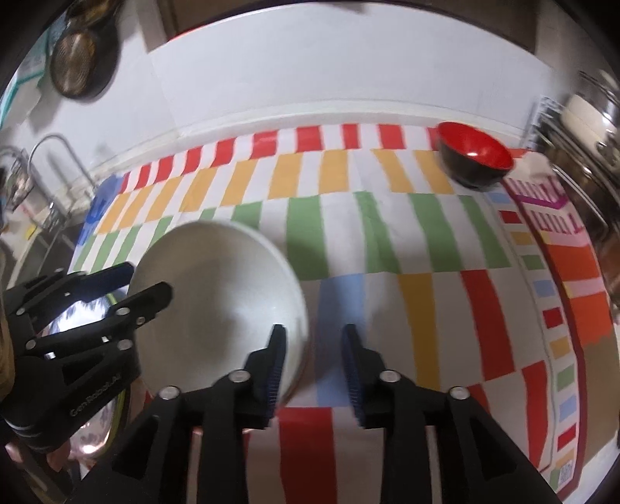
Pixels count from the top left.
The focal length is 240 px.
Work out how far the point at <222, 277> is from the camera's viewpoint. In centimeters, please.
16.2cm
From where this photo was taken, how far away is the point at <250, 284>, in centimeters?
16.0cm
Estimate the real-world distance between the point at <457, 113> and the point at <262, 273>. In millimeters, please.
444mm
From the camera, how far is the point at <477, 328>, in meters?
0.173m
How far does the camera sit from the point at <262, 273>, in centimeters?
15.0cm
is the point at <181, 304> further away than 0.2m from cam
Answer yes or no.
No
